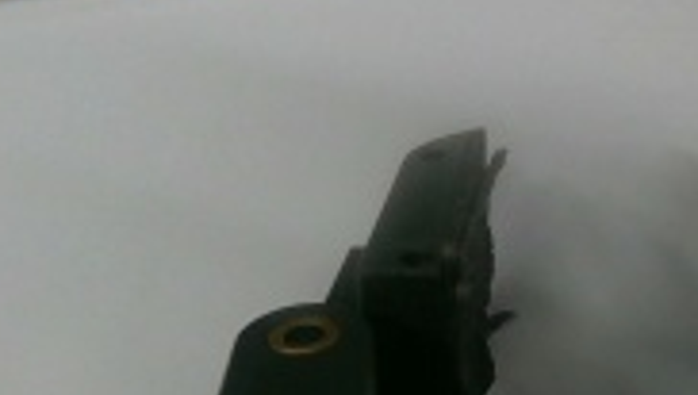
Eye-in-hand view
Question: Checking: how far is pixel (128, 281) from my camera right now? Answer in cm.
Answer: The camera is 12.9 cm from pixel (128, 281).

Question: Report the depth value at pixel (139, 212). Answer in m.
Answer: 0.134 m or so.

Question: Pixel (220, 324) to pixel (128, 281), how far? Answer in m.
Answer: Around 0.015 m.

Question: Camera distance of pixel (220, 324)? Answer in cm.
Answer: It's 12.7 cm away.

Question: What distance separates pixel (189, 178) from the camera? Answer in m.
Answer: 0.136 m.

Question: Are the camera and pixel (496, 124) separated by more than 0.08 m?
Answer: yes

